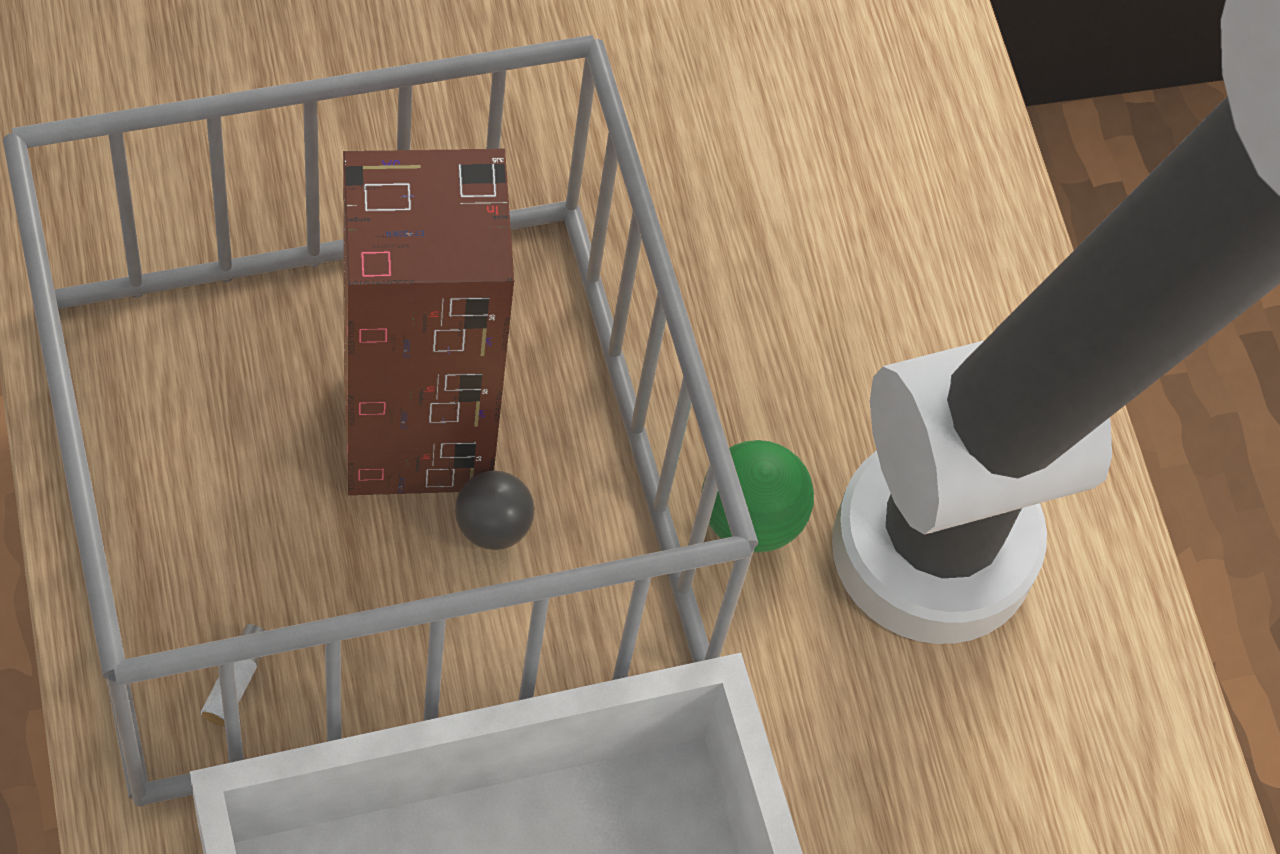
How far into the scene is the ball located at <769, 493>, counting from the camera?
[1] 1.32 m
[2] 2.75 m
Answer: 1
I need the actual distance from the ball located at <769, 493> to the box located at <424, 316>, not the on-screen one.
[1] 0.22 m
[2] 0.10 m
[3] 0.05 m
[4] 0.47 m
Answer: 1
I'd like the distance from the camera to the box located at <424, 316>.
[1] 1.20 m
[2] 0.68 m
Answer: 1
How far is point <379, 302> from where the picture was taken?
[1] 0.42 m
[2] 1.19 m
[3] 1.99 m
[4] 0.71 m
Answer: 2
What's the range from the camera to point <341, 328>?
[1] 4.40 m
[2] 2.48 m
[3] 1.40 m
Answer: 3
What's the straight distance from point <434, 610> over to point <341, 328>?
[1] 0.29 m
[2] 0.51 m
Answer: 1
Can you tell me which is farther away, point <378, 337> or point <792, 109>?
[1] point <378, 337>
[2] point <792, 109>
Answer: 2
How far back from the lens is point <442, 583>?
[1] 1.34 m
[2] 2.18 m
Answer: 1
